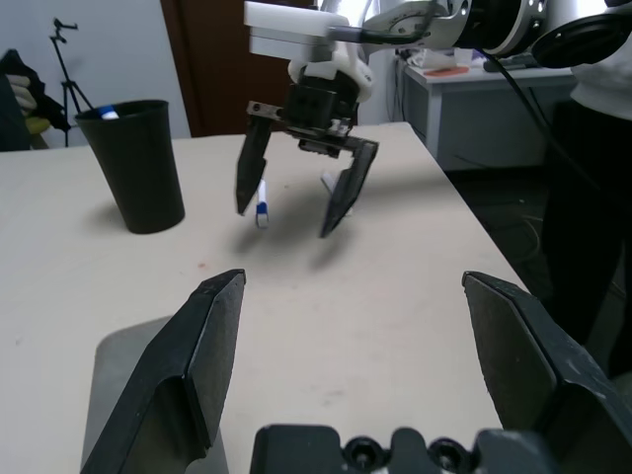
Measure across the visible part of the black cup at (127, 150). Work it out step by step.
Physical span ≈ 13.2 cm
Edge pixels: (120, 104), (141, 233)
Apparent span = √((141 - 120)² + (233 - 104)²) = 131 px
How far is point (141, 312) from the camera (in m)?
0.283
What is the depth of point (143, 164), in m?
0.352
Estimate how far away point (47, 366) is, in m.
0.243
